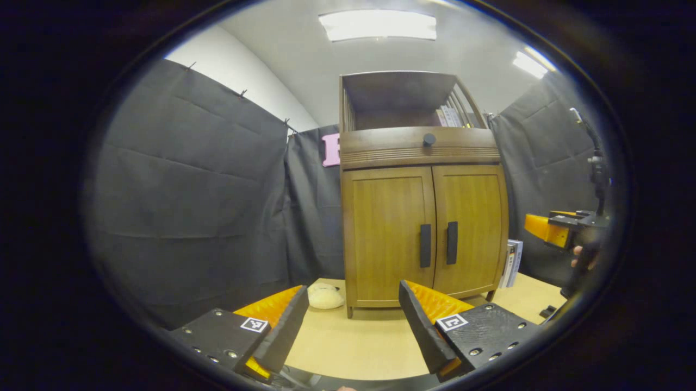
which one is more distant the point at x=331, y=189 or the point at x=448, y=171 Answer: point at x=331, y=189
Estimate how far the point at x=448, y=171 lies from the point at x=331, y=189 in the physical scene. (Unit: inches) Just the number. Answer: 42.3
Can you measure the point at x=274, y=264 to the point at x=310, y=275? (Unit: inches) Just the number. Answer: 13.1
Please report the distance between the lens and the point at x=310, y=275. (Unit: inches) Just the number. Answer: 52.2
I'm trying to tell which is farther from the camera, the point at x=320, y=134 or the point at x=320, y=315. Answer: point at x=320, y=134
